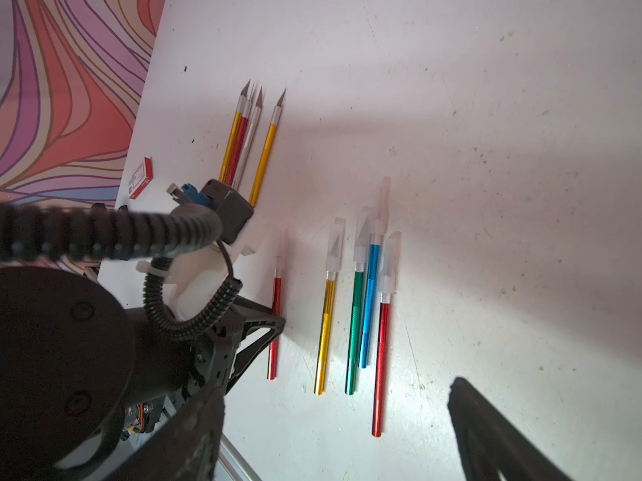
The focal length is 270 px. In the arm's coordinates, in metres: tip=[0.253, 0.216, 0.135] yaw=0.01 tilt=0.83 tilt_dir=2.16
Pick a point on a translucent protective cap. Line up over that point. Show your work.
Translucent protective cap: pixel (336, 231)
Spot straight below the gripper: (426, 344)
Error right in the image ≈ -0.075 m
Error up in the image ≈ 0.088 m
Image right, in the arm's axes = (cos(yaw), sin(yaw)) = (cos(0.01), sin(0.01)) = (1.000, 0.010)
Image up, in the arm's axes = (-sin(yaw), cos(yaw)) = (-0.010, 1.000)
Move = error right × image right + error up × image up = -0.075 × (1.000, 0.010) + 0.088 × (-0.010, 1.000) = (-0.076, 0.087) m
New position = tip + move = (0.253, 0.216) + (-0.076, 0.087) = (0.177, 0.303) m
Distance to move = √((-0.076)² + 0.087²) = 0.116 m
Lined up before the move (within 0.02 m)? 0.116 ≥ 0.02, so no
